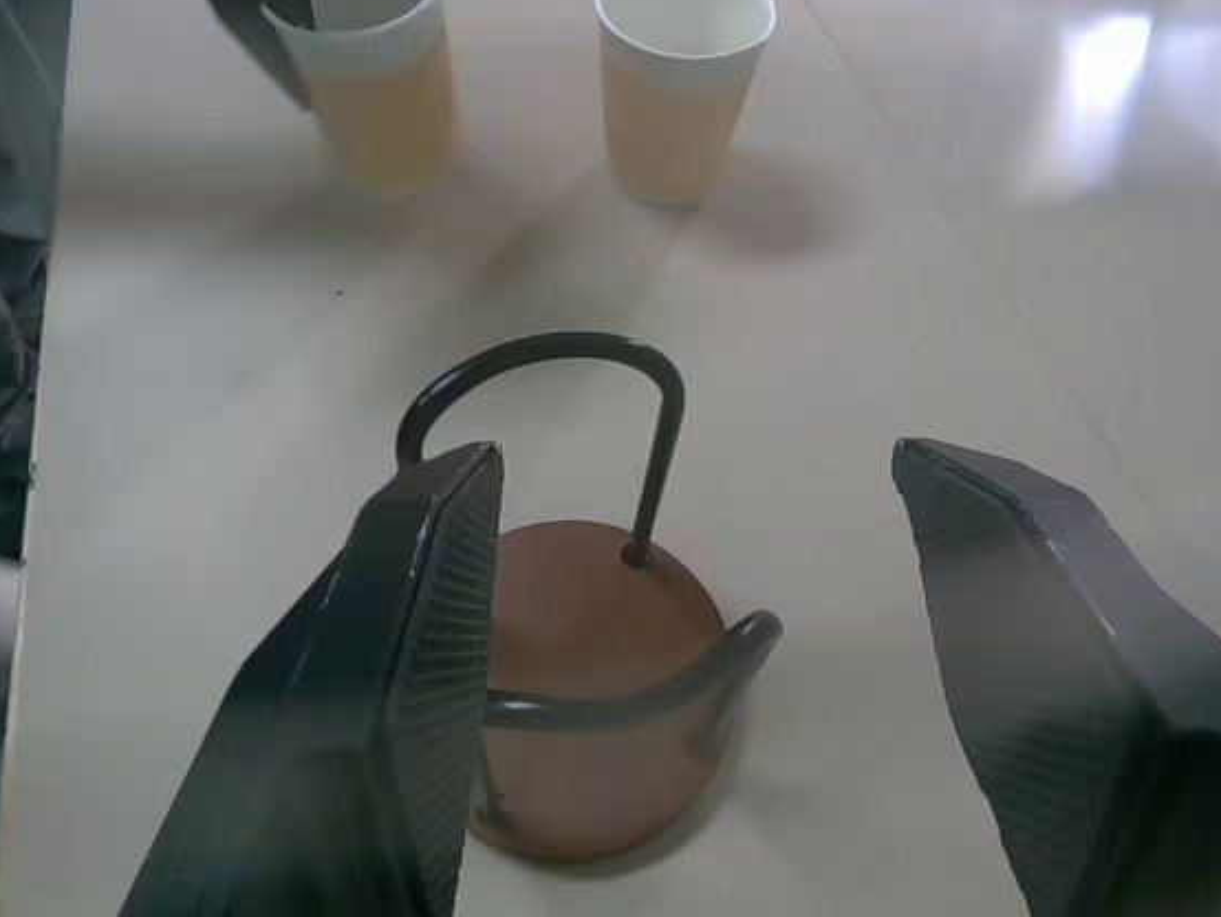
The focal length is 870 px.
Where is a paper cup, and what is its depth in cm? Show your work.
Position in the image: (375, 62)
Edges: (296, 65), (448, 51)
Span in pixels = sqrt((448 - 296)^2 + (65 - 51)^2) = 153 px
Actual span ≈ 5.8 cm
Distance from the camera = focal length * actual span / span in pixels = 870 * 5.8 / 153 = 33.0 cm
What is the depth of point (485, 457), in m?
0.097
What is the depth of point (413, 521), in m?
0.077
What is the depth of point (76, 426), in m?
0.314
